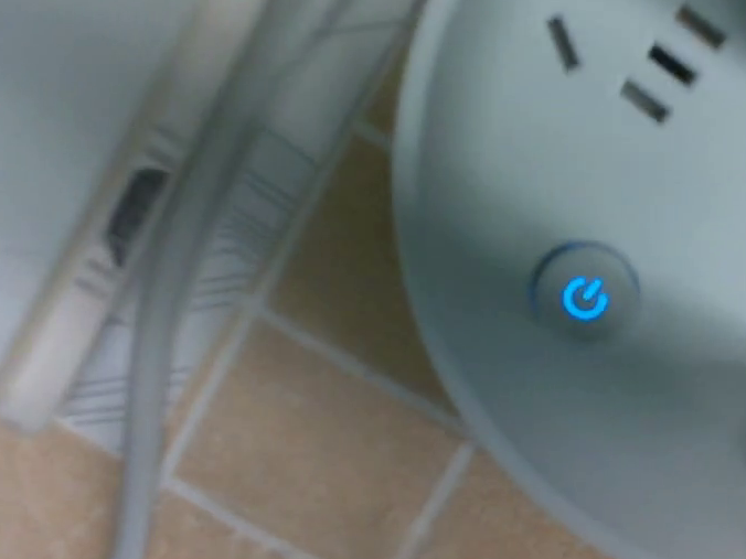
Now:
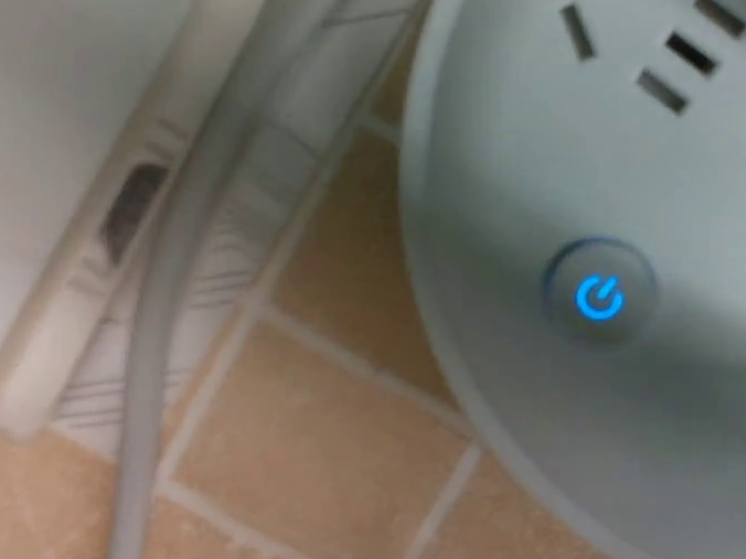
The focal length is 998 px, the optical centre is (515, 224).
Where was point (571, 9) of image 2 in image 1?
[556, 20]
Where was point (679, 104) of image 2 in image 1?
[660, 113]
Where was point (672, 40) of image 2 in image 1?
[654, 51]
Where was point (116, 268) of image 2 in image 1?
[120, 270]
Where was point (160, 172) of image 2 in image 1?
[161, 177]
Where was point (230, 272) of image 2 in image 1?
[230, 275]
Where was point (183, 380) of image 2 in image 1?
[185, 379]
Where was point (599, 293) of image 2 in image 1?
[585, 295]
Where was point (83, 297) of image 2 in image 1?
[88, 297]
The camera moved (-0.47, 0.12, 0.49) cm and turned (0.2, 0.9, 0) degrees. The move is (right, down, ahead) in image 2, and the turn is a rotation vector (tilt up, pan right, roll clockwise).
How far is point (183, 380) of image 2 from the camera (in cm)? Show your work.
Match in image 1: (185, 379)
Lens distortion: small
Corrected for the turn = (185, 379) rotated by (-0.2, -0.9, 0) degrees = (167, 383)
Disparity in x = 167 - 183 = -16 px
Pixels from centre = 167 - 515 = -348 px
Depth = (focal length * move right - pixels from centre * move ahead) / disparity = (998 * (-0.47) - (-348) * 0.49) / (-16) = (-469.06 - (-170.52)) / (-16) = -298.54 / (-16) = 18.7 cm
